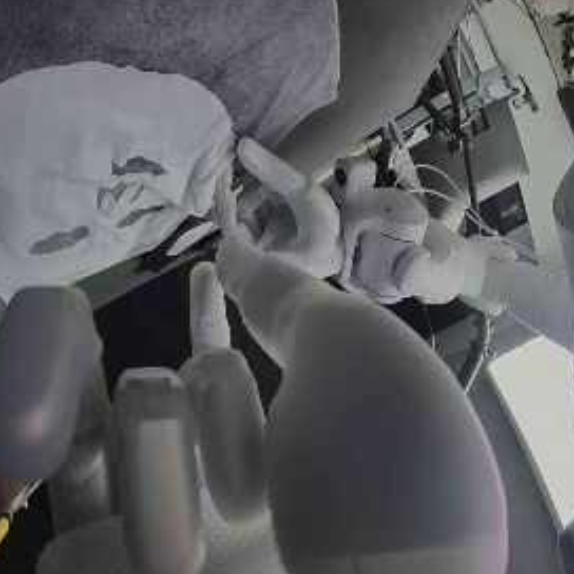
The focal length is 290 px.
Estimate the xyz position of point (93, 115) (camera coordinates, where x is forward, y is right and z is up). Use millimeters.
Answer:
(110, -90, 70)

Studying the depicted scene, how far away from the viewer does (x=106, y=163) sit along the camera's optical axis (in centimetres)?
14.9

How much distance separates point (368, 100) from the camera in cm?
38.6

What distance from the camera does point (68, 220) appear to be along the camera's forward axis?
6.42 inches

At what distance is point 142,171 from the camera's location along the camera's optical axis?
0.190 metres

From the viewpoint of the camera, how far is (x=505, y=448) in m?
1.465

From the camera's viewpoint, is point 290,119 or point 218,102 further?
point 290,119

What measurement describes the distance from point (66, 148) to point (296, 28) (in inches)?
5.63

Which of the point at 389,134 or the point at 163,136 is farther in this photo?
the point at 389,134

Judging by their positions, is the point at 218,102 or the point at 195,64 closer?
the point at 195,64

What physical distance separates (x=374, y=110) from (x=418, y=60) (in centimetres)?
14.3

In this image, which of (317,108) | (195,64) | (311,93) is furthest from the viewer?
(317,108)

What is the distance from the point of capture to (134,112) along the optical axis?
0.430ft

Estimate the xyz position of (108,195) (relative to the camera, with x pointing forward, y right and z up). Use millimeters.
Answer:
(180, -128, 58)

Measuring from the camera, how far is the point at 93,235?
213 millimetres

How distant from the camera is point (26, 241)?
0.453 ft

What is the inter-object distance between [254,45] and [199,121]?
0.060m

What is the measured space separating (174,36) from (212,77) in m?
0.048

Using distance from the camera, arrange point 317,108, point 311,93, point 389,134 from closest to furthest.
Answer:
point 311,93
point 317,108
point 389,134

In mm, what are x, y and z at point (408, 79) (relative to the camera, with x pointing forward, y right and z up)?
(380, 184, 259)

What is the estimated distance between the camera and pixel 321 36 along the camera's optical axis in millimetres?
179

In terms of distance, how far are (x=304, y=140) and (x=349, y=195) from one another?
143mm

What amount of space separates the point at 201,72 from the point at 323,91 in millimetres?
164
